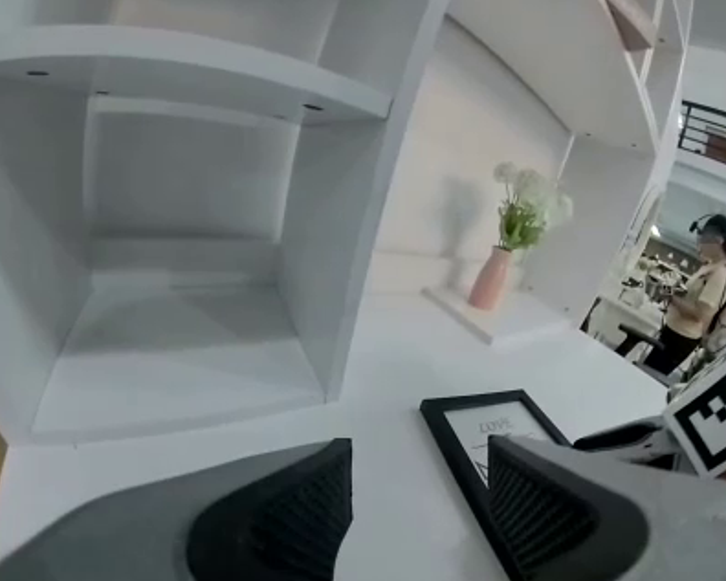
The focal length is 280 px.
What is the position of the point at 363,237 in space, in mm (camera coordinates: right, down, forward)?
(0, -37, 194)

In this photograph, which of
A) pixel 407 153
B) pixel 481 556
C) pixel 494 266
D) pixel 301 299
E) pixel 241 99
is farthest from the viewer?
pixel 494 266

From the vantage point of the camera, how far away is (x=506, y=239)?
46.2cm

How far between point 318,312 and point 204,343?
130 mm

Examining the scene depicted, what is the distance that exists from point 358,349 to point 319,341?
10.0 centimetres

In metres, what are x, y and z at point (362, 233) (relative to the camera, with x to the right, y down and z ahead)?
(-0.001, -0.039, 0.193)

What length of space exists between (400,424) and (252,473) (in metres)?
0.200

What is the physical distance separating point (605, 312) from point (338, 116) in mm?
1781

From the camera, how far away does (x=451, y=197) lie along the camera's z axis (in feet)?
1.733

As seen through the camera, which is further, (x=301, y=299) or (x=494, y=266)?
(x=494, y=266)

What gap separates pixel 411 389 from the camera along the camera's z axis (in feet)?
0.987

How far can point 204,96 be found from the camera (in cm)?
21.5

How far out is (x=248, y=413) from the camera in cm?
22.5

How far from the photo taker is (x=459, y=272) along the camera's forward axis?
0.611 m

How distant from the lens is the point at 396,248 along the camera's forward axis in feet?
1.724

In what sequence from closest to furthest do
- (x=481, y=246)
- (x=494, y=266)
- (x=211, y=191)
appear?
(x=211, y=191)
(x=494, y=266)
(x=481, y=246)

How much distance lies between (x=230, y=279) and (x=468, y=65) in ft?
1.760

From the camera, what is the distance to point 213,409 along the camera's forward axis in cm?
21.2

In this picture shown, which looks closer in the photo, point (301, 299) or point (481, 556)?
point (481, 556)

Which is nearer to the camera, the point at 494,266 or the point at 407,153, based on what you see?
the point at 407,153

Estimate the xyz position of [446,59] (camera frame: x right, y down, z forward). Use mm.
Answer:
(121, -398, 383)

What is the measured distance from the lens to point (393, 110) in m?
0.159

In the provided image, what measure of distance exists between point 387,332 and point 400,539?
0.279 metres
